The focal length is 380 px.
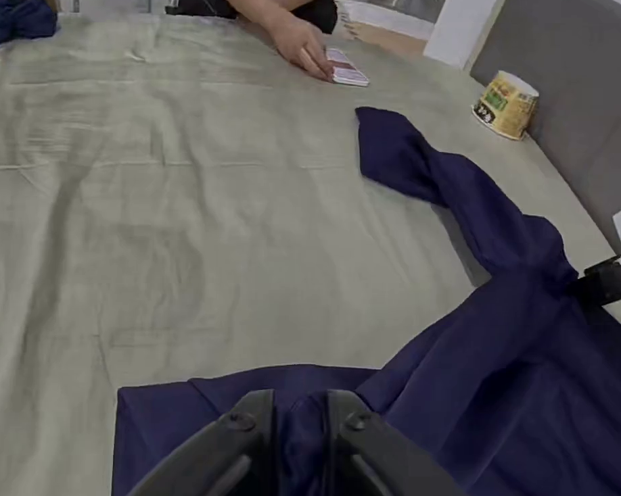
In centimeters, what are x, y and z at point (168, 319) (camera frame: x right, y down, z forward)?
(-11.5, 5.8, 29.4)

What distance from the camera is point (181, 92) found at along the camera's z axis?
506 mm

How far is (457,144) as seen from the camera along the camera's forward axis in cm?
61.9

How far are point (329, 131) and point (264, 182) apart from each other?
0.525 ft

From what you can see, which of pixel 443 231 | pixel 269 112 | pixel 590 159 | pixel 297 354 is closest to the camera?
pixel 297 354

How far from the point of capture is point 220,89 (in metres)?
0.534

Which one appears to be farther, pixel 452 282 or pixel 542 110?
pixel 542 110

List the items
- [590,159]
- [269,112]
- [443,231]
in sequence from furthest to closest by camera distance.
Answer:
1. [590,159]
2. [269,112]
3. [443,231]

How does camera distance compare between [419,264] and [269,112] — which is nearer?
[419,264]

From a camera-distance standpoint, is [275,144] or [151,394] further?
[275,144]

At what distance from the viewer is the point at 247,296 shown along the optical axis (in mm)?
328

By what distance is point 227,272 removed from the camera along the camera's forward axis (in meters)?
0.338

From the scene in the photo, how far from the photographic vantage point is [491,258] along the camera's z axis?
39.8 cm

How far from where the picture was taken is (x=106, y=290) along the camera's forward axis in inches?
11.55

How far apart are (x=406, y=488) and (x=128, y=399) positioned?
23.6cm

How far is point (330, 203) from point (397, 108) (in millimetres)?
318

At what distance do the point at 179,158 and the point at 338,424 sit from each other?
0.390 meters

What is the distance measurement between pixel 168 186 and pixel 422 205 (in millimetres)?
309

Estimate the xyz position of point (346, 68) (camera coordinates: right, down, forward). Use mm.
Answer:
(73, -354, 703)

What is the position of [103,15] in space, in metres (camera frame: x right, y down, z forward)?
(-0.443, -0.498, 0.648)

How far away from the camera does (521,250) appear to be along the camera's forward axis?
1.288ft

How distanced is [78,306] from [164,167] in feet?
0.616

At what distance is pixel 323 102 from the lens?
0.582 m
